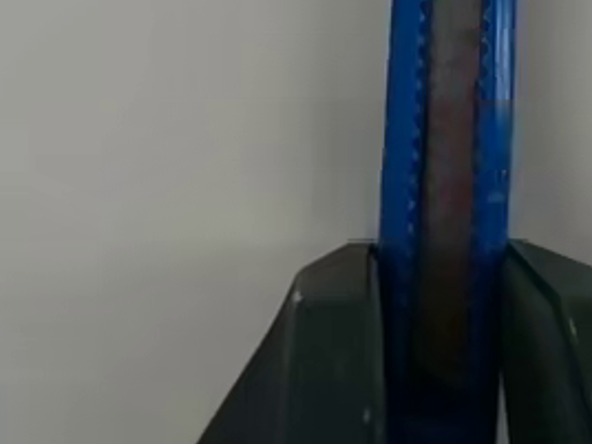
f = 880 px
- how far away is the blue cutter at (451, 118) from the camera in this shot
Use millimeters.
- 93 mm.
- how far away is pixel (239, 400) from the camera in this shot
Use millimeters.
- 70 mm.
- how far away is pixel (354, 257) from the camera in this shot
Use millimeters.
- 86 mm.
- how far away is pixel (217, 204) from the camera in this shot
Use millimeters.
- 111 mm.
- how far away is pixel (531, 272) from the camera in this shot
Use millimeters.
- 81 mm.
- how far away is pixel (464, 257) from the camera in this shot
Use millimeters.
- 91 mm.
